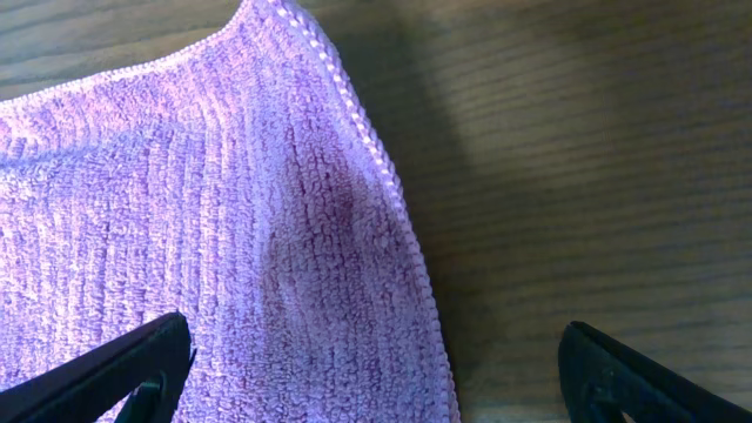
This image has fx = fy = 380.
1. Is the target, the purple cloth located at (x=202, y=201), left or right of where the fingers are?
Left.
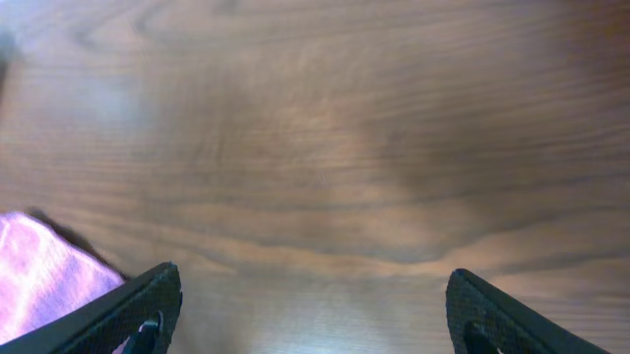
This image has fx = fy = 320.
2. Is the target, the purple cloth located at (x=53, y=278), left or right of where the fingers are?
Left.
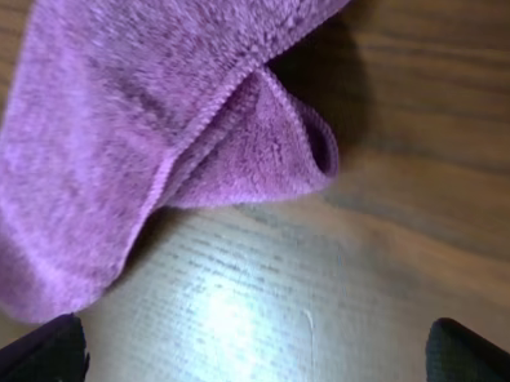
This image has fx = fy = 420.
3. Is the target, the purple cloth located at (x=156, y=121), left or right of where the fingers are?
Left.
